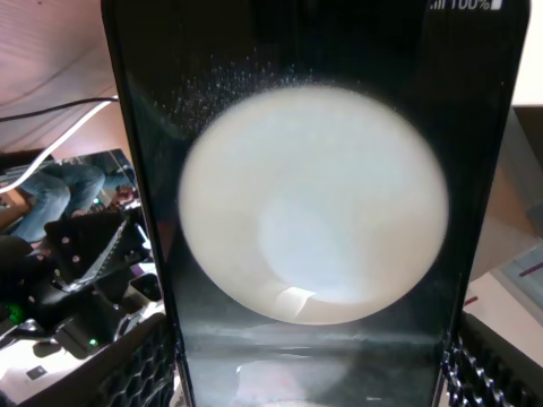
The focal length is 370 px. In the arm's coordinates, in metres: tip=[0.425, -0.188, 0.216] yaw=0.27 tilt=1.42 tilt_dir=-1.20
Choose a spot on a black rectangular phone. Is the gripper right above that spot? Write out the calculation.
Black rectangular phone: pixel (421, 54)
Spot straight below the gripper: (311, 333)
Error right in the picture ≈ 0.052 m
Error up in the picture ≈ 0.013 m
Picture right, in the arm's axes = (cos(yaw), sin(yaw)) = (cos(0.27), sin(0.27)) = (0.964, 0.267)
Picture up, in the arm's axes = (-sin(yaw), cos(yaw)) = (-0.267, 0.964)
Move = error right × picture right + error up × picture up = 0.052 × (0.964, 0.267) + 0.013 × (-0.267, 0.964) = (0.047, 0.026) m
New position = tip + move = (0.425, -0.188) + (0.047, 0.026) = (0.472, -0.162) m
Distance to move = √(0.047² + 0.026²) = 0.054 m
Lined up (within 0.02 m)? 0.054 ≥ 0.02, so no
